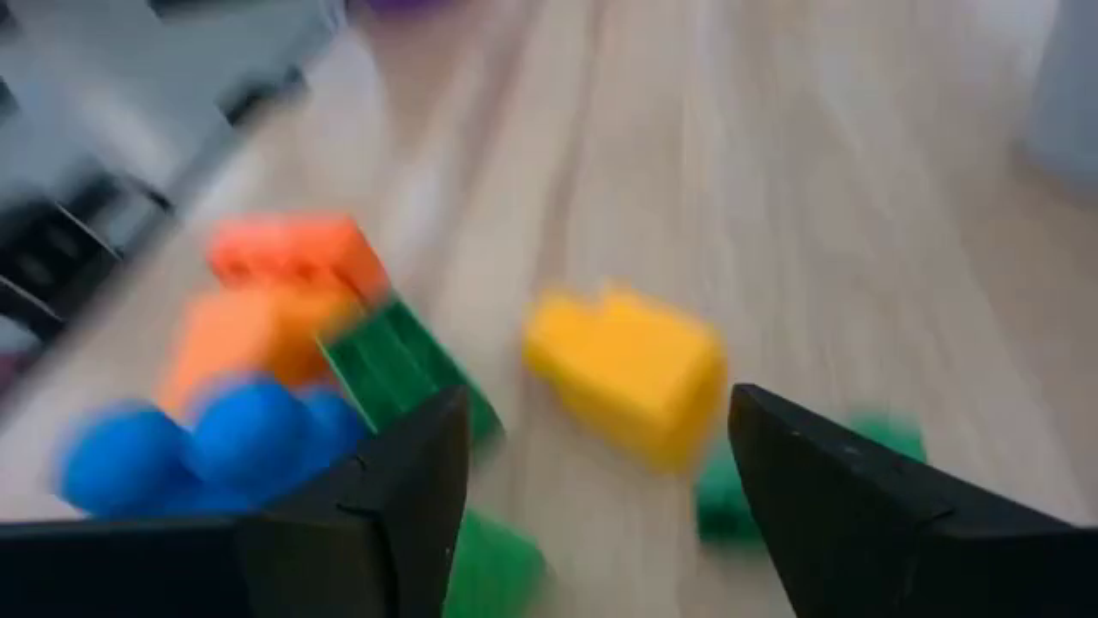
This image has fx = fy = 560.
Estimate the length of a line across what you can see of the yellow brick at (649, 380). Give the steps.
Real size ~ 6.3 cm
Edges: (528, 318), (719, 416)
Size in the image = sqrt((719 - 528)**2 + (416 - 318)**2) = 215 px
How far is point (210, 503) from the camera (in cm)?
13.4
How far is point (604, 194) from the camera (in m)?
0.24
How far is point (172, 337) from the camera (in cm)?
24.4
